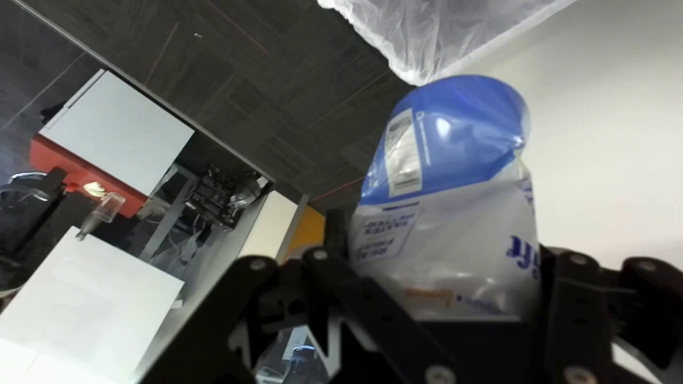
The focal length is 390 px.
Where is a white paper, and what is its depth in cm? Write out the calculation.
Position in the image: (84, 315)
Opposite edges: (22, 287), (142, 356)
Apparent span = sqrt((142 - 22)^2 + (356 - 287)^2) = 138 px
Physical span ≈ 80.0 cm
Distance = focal length * physical span / apparent span = 390 * 80.0 / 138 = 226.1 cm
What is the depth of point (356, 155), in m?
2.223
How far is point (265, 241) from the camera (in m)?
2.514
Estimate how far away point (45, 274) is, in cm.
236.8
